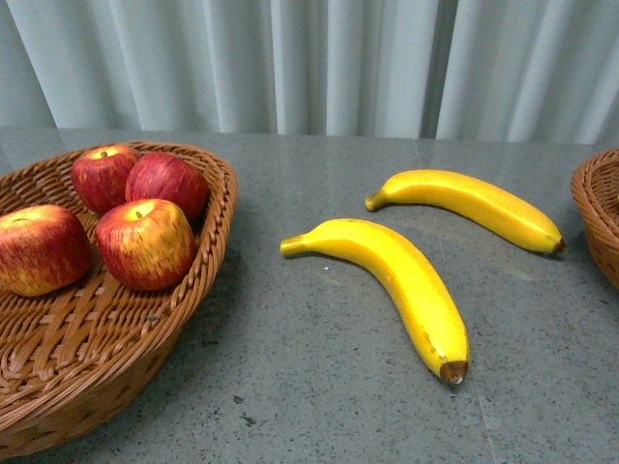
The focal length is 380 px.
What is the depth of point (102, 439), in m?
0.224
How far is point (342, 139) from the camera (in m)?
0.612
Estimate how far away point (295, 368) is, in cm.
26.3
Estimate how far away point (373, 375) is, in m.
0.257
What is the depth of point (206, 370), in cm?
26.2
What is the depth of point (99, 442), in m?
0.223
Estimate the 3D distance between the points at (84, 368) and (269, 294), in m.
0.158
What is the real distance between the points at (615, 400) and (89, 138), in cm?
72.7
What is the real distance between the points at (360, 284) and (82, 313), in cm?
22.2
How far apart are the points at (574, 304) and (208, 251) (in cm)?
29.5
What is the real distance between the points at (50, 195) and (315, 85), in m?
0.448
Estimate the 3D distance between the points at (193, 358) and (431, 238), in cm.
25.3
